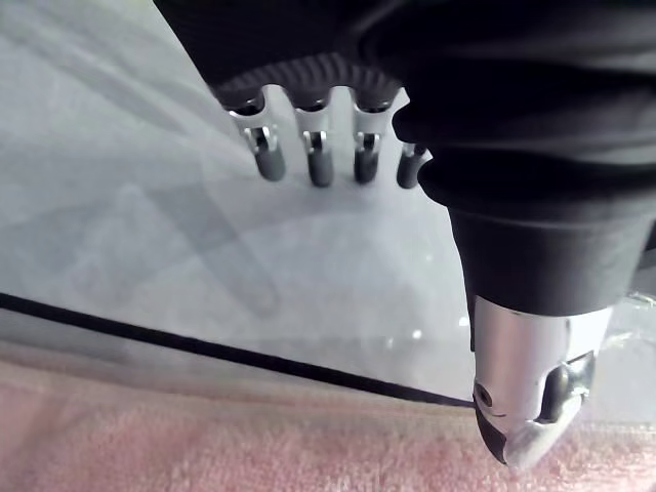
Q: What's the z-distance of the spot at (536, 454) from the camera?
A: 80 millimeters.
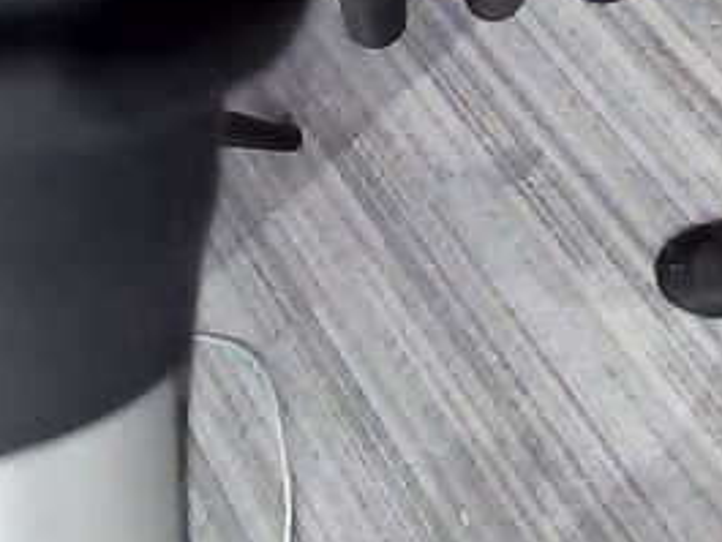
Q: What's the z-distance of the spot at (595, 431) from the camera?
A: 634 millimeters.
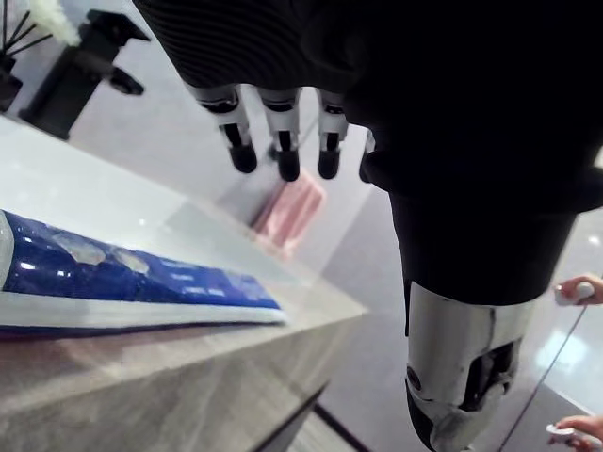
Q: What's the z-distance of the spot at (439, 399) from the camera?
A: 80 millimeters.
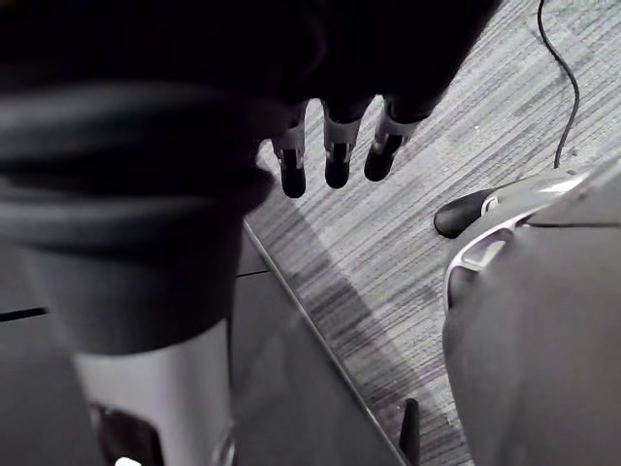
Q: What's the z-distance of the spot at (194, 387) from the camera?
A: 68 millimeters.
